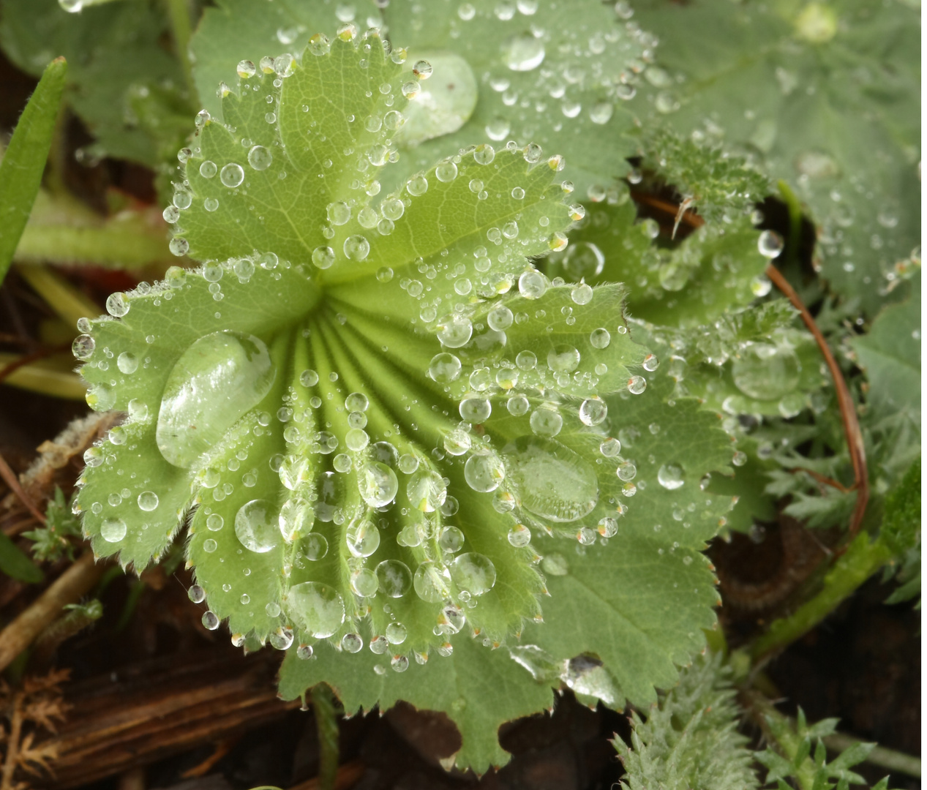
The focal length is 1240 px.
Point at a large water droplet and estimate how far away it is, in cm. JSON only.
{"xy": [211, 393], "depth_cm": 9.1}
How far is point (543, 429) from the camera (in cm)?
9.3
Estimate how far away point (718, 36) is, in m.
0.149
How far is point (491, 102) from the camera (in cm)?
11.8
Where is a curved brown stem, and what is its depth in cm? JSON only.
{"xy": [842, 402], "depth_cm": 12.1}
